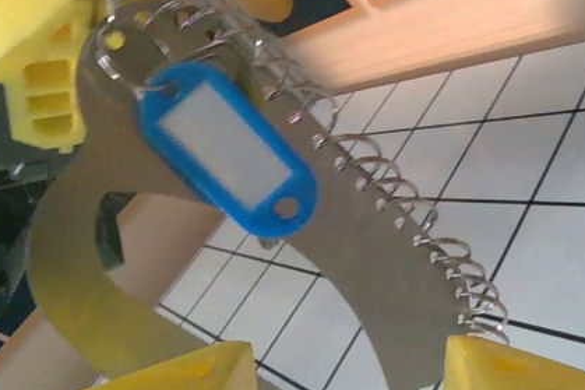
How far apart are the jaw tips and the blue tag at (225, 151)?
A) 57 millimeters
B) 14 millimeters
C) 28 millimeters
A
